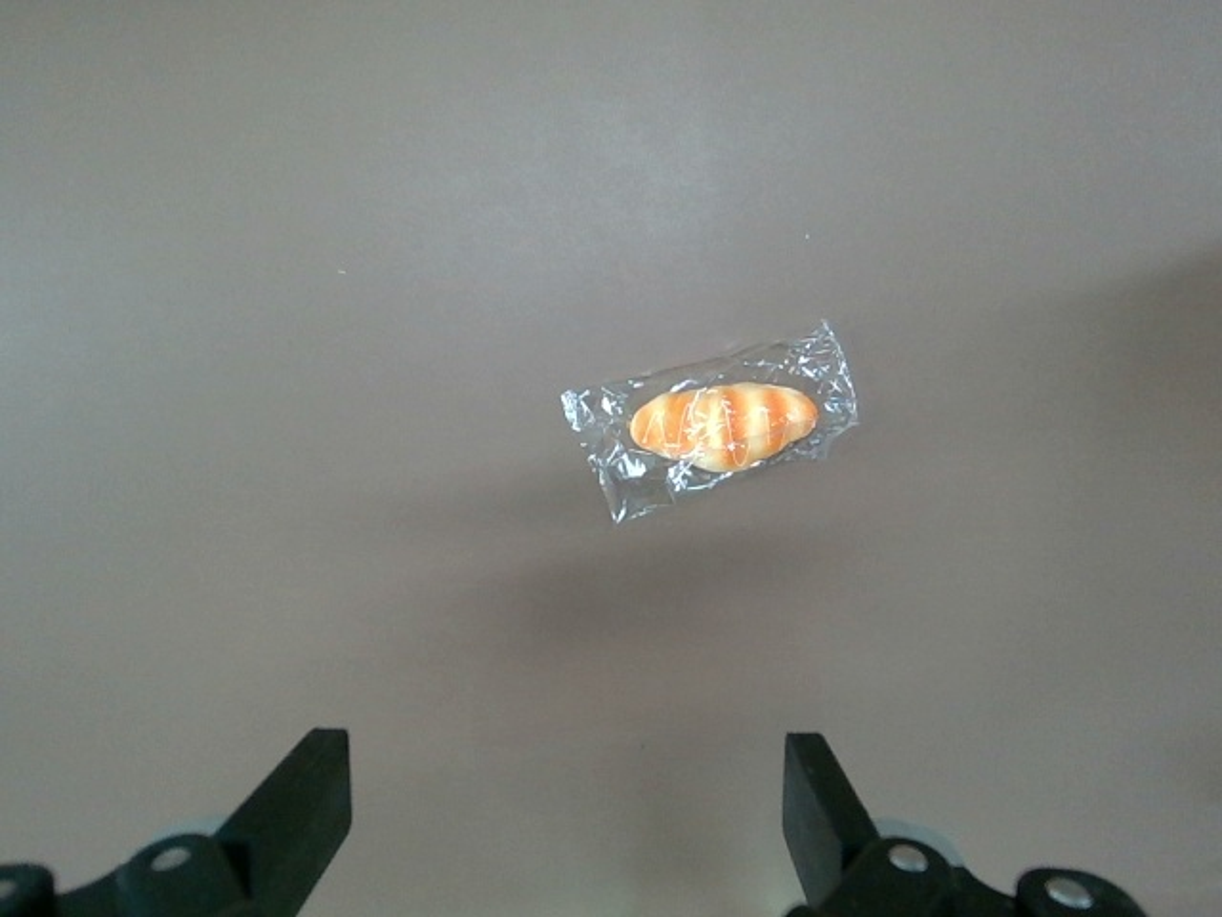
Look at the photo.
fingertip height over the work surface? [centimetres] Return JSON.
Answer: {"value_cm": 39.8}
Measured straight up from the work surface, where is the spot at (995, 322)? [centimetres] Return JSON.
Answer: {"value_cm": 0.0}
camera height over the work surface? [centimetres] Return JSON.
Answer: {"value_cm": 54.7}
